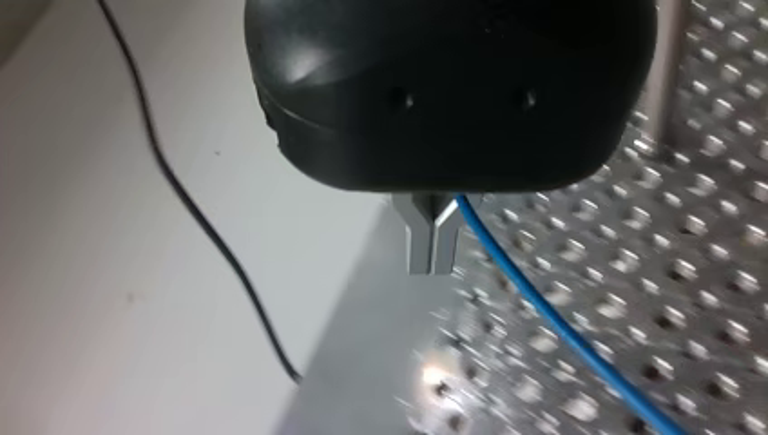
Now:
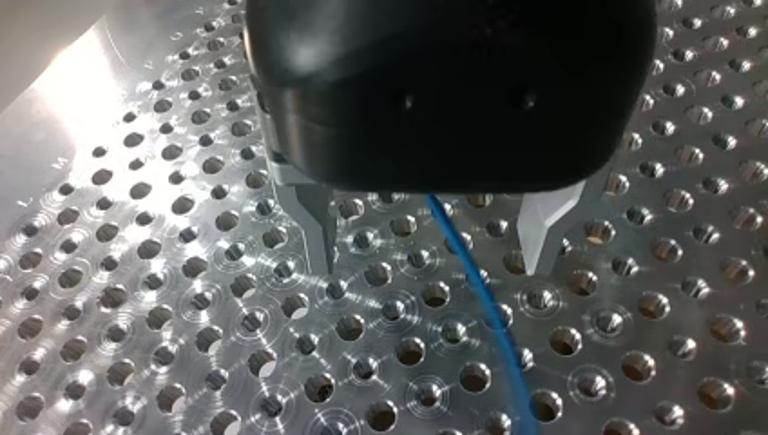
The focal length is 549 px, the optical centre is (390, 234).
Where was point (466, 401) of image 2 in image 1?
out of view
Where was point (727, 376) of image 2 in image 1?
out of view
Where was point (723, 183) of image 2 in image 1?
out of view
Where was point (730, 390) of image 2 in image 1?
out of view
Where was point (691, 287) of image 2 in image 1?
out of view
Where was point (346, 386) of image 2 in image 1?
out of view
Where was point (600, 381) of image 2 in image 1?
out of view
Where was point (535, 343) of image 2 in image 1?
out of view
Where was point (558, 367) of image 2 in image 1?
out of view
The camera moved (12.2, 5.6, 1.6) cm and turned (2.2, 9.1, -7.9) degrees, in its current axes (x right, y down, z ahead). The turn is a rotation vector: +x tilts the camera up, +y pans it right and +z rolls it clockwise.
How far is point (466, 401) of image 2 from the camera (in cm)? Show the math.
Match in image 1: out of view, so can't triangulate
Estimated depth ≈ 15.4 cm
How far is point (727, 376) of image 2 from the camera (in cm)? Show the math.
Match in image 1: out of view, so can't triangulate
Estimated depth ≈ 15.0 cm
